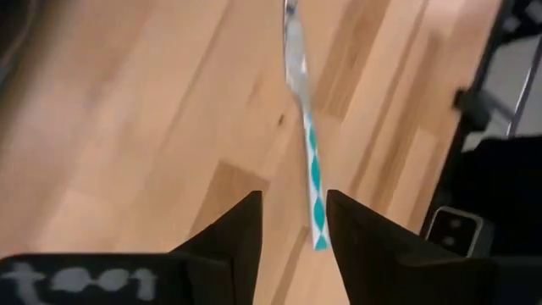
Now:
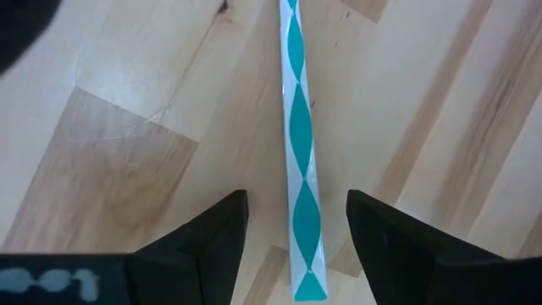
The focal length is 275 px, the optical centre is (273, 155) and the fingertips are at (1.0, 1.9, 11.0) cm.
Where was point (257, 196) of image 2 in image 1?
[295, 203]
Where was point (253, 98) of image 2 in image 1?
[292, 160]
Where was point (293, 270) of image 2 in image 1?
[311, 236]
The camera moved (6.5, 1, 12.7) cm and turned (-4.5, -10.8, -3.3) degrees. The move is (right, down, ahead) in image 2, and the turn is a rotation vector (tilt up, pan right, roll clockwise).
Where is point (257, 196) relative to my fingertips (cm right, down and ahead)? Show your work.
Same point in image 1: (295, 203)
Lens distortion: small
With the camera's turn undone = (295, 203) rotated by (4.5, 10.8, 3.3) degrees = (346, 185)
Parallax in x = 346 - 257 = 89 px
Pixels from centre = 346 - 273 = 73 px
Depth = (focal length * move right - pixels from centre * move ahead) / parallax = (275 * 6.5 - 73 * 12.7) / 89 = (1787.5 - 927.1) / 89 = 860.4 / 89 = 9.7 cm
Right of the camera = (x - centre x) * depth / focal length = (257 - 273) * 9.7 / 275 = -0.6 cm
Down from the camera = (y - centre y) * depth / focal length = (196 - 155) * 9.7 / 275 = 1.4 cm
Offset = (right, down, depth) - fingertips = (-0.6, 1.4, 9.7) - (1.0, 1.9, 11.0) = (-1.6, -0.5, -1.3) cm
Between the fingers? yes
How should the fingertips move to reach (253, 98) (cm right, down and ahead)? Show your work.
Same point in image 1: (292, 160)
Lens distortion: small
With the camera's turn undone = (292, 160) rotated by (4.5, 10.8, 3.3) degrees = (346, 141)
Parallax in x = 346 - 253 = 93 px
Pixels from centre = 346 - 273 = 73 px
Depth = (focal length * move right - pixels from centre * move ahead) / parallax = (275 * 6.5 - 73 * 12.7) / 93 = (1787.5 - 927.1) / 93 = 860.4 / 93 = 9.3 cm
Right of the camera = (x - centre x) * depth / focal length = (253 - 273) * 9.3 / 275 = -0.7 cm
Down from the camera = (y - centre y) * depth / focal length = (98 - 155) * 9.3 / 275 = -1.9 cm
Offset = (right, down, depth) - fingertips = (-0.7, -1.9, 9.3) - (1.0, 1.9, 11.0) = (-1.7, -3.8, -1.7) cm
Between the fingers? no
